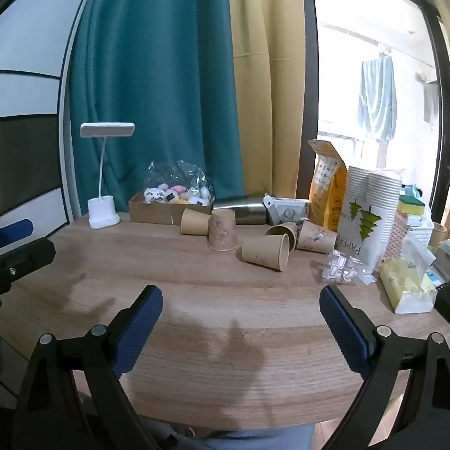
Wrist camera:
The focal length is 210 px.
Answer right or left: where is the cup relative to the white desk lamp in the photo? right
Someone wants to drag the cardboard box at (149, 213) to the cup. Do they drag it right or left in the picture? right
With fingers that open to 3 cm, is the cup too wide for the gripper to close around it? yes
